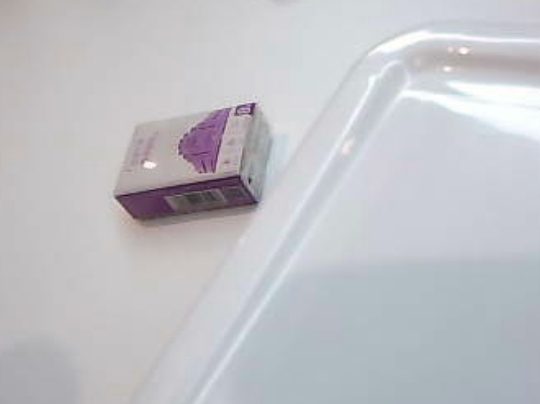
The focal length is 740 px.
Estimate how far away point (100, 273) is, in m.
0.396
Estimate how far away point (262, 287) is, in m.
0.345
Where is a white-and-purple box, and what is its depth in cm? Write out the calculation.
Location: (192, 162)
Endpoints: (120, 171), (269, 151)
Size in the image = √((269 - 120)² + (171 - 151)²) = 150 px
Physical size ≈ 8.1 cm
Distance = focal length · physical size / size in the image = 740 · 8.1 / 150 = 40.0 cm
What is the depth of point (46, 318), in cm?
38.9
